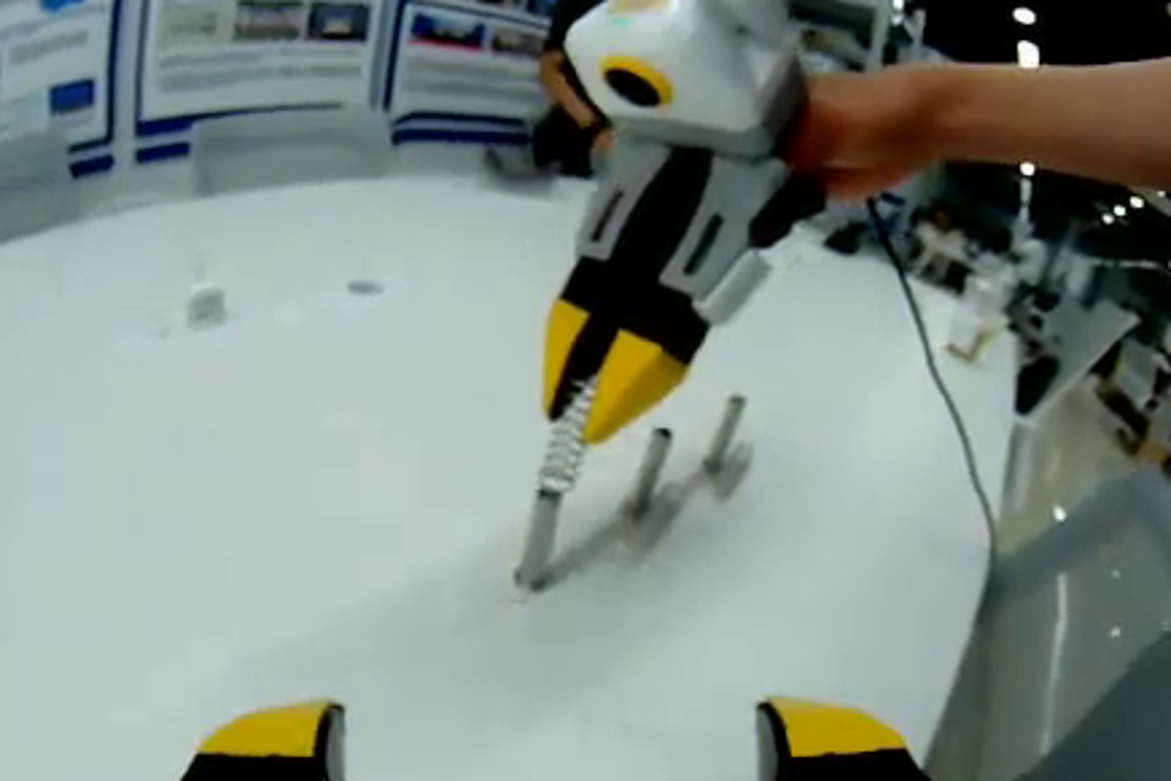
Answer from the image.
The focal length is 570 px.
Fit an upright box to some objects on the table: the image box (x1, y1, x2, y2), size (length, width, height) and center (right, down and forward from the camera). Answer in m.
- metal cylinder: [514, 487, 563, 590]; [0.014, 0.007, 0.056]; [-0.022, 0.073, 0.252] m

